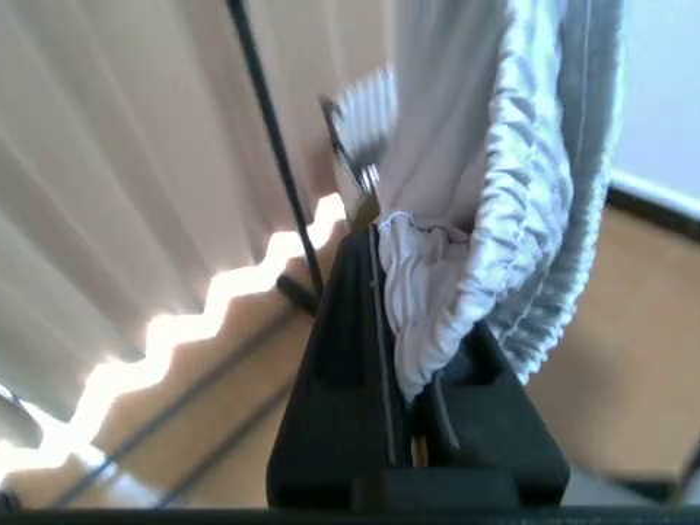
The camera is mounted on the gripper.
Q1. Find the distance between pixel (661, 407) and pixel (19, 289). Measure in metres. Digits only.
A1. 1.287

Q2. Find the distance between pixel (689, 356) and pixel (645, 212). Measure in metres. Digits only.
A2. 0.411

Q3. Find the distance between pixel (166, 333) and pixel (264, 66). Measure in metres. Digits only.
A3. 0.693

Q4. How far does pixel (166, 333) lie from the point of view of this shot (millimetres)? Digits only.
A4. 1213

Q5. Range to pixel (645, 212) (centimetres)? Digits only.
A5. 124.7

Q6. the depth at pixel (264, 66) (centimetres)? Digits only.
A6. 104.0

